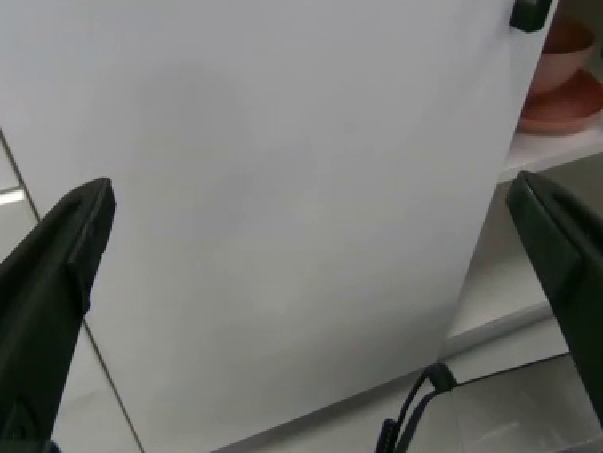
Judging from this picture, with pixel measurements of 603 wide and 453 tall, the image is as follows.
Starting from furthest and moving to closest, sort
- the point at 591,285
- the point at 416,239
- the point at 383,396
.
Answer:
the point at 383,396 → the point at 416,239 → the point at 591,285

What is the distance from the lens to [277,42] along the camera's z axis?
31.1 cm

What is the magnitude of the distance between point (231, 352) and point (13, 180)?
0.867 ft

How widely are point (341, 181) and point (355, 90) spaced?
7.7 cm

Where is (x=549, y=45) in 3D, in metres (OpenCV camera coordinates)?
(0.296, -0.216, 0.642)

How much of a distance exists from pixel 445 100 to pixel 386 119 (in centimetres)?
5.2

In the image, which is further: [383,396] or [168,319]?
[383,396]

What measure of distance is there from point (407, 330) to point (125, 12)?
472 millimetres

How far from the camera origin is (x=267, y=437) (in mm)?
726

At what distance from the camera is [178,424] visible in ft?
1.746

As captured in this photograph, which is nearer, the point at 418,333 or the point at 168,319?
the point at 168,319

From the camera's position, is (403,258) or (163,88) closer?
(163,88)

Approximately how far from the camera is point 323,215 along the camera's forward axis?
425 millimetres

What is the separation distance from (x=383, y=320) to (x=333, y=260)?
14.5 centimetres

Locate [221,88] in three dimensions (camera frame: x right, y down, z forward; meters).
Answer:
(-0.048, -0.082, 0.315)

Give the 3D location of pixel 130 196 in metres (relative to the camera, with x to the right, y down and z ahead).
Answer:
(-0.110, -0.019, 0.335)

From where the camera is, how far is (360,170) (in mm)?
411

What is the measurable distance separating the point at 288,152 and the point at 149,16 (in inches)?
5.26

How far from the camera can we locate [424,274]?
0.552 metres

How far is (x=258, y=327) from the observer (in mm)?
484

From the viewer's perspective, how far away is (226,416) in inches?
22.24

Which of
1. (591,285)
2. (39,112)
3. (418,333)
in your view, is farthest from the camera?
(418,333)

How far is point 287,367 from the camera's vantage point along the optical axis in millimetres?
552
